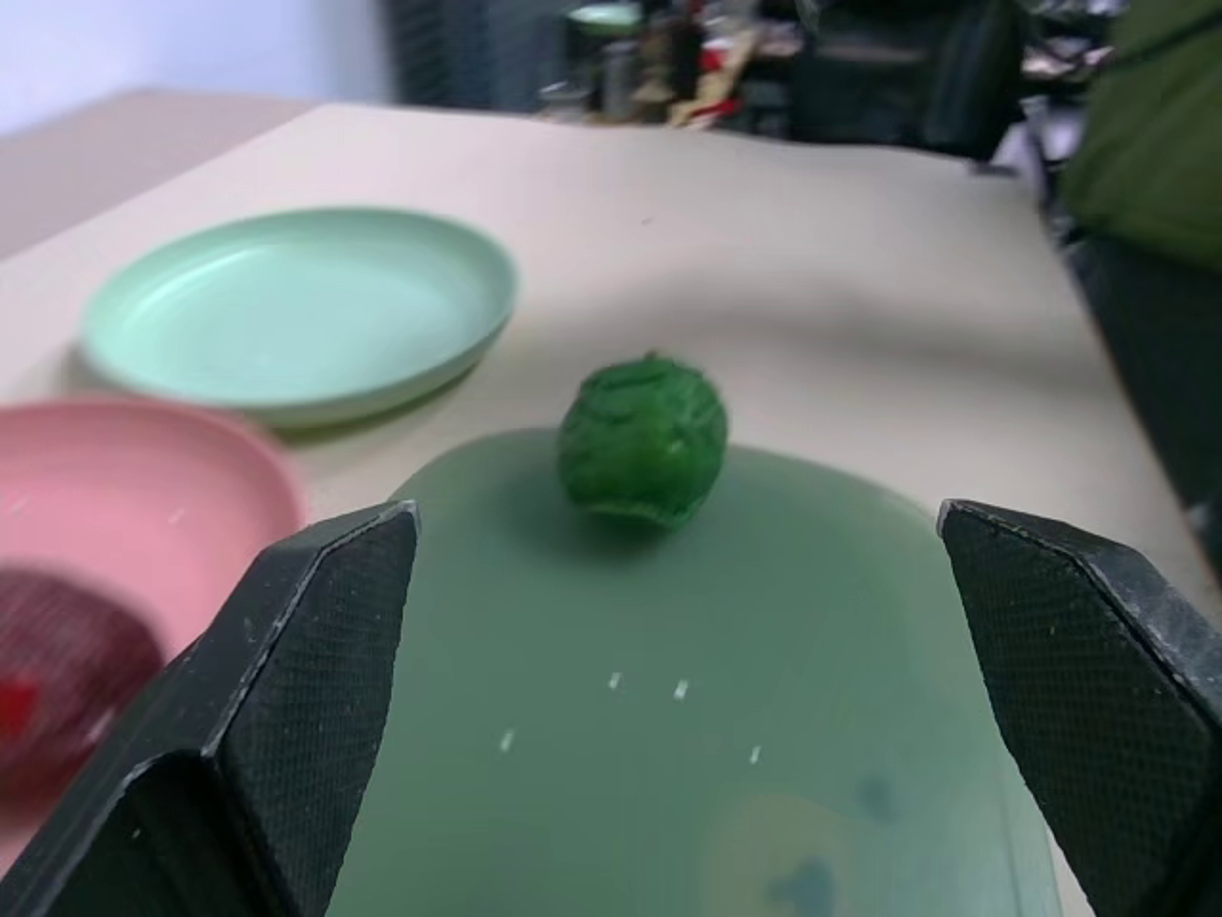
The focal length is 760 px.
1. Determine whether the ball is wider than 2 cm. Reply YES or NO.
YES
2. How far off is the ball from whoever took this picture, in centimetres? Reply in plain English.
About 23.0 cm.
